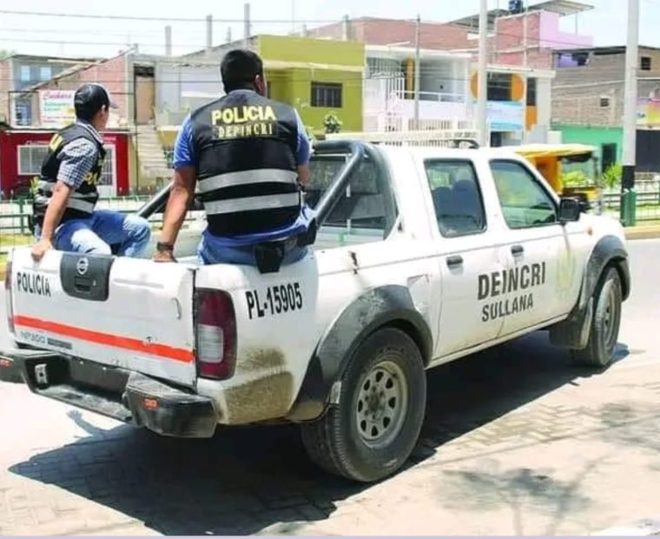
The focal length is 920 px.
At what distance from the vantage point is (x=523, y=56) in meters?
58.3

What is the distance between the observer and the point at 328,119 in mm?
40438

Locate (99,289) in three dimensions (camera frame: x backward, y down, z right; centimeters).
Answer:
(-426, 9, -107)

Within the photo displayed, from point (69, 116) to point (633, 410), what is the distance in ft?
122

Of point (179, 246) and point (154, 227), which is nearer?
point (179, 246)

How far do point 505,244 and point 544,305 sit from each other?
66 centimetres

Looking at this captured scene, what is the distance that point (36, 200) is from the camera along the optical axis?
5215mm

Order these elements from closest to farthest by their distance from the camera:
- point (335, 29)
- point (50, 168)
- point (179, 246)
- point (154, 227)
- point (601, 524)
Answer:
1. point (601, 524)
2. point (50, 168)
3. point (179, 246)
4. point (154, 227)
5. point (335, 29)

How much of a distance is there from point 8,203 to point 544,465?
1790cm

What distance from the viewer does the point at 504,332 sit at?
18.8 feet

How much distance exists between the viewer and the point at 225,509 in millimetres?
4328

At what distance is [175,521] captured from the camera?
418 cm

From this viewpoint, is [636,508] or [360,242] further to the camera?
[360,242]

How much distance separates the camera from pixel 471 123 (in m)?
47.3

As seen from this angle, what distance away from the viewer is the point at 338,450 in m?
4.37

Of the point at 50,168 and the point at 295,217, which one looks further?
the point at 50,168

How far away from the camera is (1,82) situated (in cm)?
5662

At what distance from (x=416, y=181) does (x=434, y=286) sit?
0.61 meters

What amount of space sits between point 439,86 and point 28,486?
1813 inches

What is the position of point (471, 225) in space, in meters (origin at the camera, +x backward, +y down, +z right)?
(-5.53, -0.26, 0.85)

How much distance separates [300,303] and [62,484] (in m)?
1.62

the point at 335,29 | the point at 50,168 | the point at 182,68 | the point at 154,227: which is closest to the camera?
the point at 50,168

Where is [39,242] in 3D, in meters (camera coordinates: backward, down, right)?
(-4.73, -0.14, -1.49)
